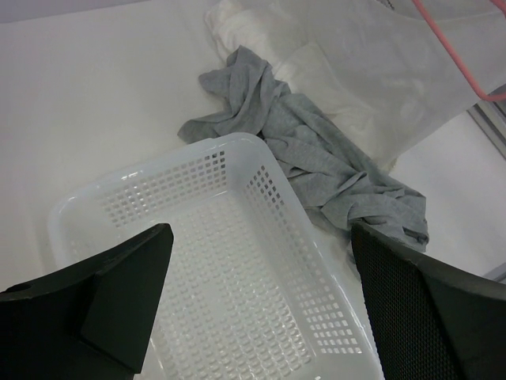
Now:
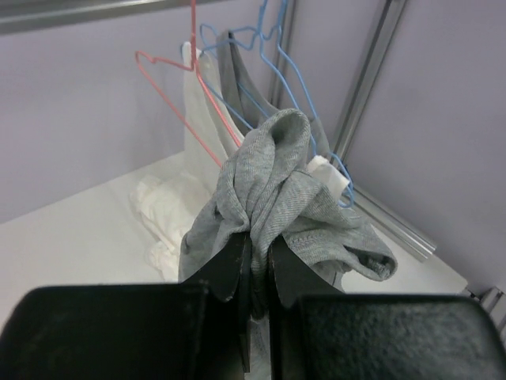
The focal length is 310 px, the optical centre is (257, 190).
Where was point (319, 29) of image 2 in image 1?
out of view
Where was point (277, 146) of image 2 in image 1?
moved
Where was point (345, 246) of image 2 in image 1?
moved
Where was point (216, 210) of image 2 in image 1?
moved
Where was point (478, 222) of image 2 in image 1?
out of view
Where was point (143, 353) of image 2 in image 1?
on the gripper
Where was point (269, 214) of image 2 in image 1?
moved
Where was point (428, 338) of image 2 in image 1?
on the gripper
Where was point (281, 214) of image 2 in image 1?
moved
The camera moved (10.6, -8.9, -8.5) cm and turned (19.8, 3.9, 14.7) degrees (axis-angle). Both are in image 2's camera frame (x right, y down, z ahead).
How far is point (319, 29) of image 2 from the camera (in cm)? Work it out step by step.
In image 1: out of view, so can't triangulate
Depth ≈ 74.5 cm
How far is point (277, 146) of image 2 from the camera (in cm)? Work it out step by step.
In image 1: it moved, so can't triangulate
Depth ≈ 13.9 cm
